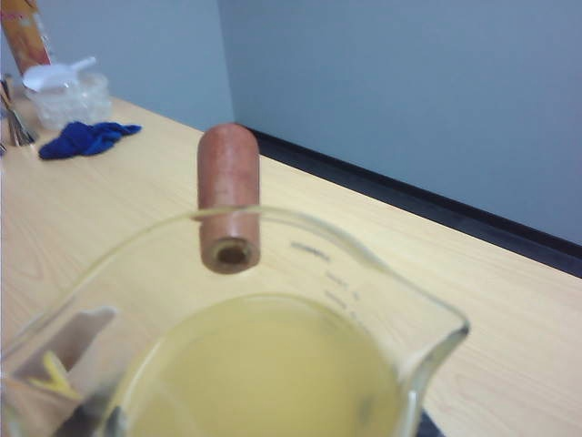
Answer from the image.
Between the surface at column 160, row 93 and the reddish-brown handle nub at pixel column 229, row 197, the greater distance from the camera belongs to the surface at column 160, row 93.
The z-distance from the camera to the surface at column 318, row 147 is 2.33m.
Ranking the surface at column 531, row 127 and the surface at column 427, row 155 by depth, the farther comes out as the surface at column 427, row 155.
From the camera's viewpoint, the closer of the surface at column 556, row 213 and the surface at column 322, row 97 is the surface at column 556, row 213.
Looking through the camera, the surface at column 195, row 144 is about 0.78m away.
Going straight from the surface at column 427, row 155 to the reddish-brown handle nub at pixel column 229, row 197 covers 1.85m.
